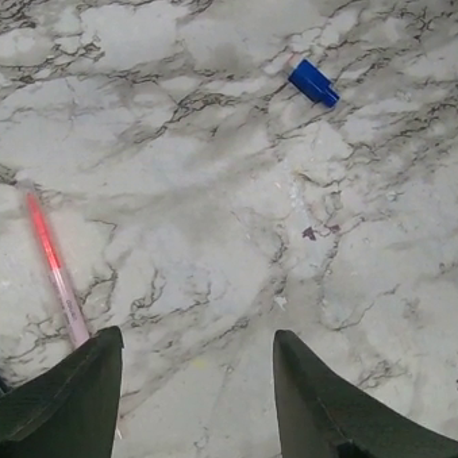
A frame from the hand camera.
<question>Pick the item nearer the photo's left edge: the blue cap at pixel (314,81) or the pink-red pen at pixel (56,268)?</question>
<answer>the pink-red pen</answer>
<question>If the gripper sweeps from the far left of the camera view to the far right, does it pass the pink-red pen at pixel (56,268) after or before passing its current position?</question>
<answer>before</answer>
